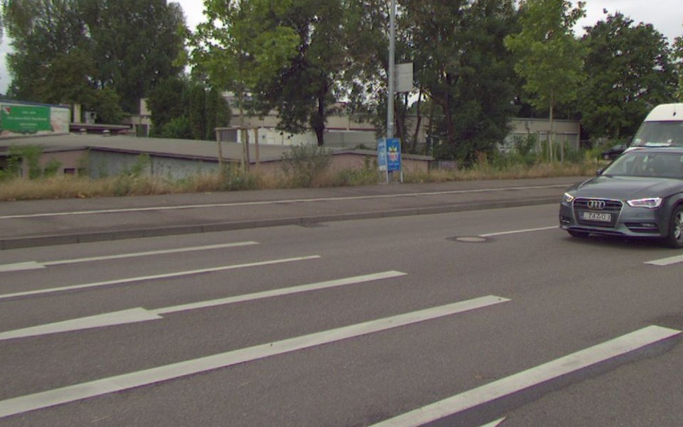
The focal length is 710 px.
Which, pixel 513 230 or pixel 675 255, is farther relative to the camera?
pixel 513 230

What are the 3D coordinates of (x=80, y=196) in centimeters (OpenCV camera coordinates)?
(-522, -32, 1435)

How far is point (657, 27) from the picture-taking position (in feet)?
252

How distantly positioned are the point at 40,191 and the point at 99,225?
381cm

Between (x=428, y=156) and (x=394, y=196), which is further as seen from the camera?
(x=428, y=156)

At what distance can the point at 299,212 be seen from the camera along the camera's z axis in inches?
525

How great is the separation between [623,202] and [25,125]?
59.0 metres

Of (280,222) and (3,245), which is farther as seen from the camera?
(280,222)

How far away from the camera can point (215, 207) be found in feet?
44.7

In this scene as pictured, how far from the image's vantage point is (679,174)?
35.3 feet

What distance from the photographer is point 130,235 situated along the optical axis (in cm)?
1081

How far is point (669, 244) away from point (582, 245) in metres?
1.35

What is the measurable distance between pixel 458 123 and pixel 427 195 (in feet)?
77.9

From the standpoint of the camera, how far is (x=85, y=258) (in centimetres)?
886

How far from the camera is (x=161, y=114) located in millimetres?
75830

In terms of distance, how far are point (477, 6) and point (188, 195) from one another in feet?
101

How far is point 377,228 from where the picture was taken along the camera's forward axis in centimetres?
1201

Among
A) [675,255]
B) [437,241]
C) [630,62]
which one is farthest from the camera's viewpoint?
[630,62]

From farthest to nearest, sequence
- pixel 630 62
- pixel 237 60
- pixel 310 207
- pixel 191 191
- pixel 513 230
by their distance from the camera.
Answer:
pixel 630 62 → pixel 237 60 → pixel 191 191 → pixel 310 207 → pixel 513 230

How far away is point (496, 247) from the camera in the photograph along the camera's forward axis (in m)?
9.83

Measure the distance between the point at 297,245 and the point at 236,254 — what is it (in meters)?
1.00

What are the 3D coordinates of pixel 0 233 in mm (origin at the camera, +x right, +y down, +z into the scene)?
(-4763, 263, 10056)

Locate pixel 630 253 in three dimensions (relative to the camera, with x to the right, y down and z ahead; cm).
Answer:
(385, 50, 955)
